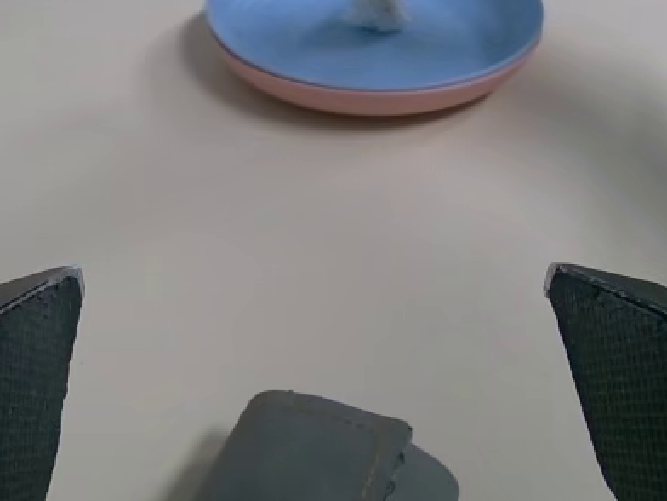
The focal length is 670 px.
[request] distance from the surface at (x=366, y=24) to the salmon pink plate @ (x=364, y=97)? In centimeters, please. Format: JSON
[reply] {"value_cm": 9.8}
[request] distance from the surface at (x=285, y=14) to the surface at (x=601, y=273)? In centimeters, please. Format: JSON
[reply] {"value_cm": 36.0}
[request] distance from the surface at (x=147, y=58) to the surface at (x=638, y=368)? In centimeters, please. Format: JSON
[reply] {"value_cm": 36.5}
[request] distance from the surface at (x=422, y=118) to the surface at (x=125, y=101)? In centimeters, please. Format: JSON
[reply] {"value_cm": 16.0}
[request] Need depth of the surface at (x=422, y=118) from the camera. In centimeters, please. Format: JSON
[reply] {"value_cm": 35.5}
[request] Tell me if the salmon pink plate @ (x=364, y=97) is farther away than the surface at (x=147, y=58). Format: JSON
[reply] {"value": false}
